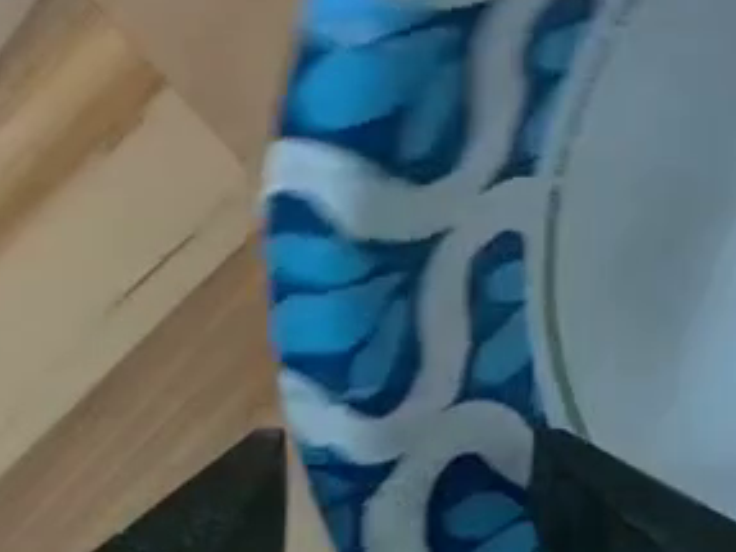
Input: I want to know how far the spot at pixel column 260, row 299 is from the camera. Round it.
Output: 0.13m
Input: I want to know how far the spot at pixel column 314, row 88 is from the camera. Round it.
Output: 0.08m
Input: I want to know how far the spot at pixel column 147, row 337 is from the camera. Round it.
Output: 0.13m
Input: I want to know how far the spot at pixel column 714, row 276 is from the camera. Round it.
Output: 0.11m
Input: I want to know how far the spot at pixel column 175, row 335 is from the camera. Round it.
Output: 0.13m
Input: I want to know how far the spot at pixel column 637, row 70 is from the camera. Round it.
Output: 0.10m
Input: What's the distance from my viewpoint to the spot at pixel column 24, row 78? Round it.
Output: 0.12m
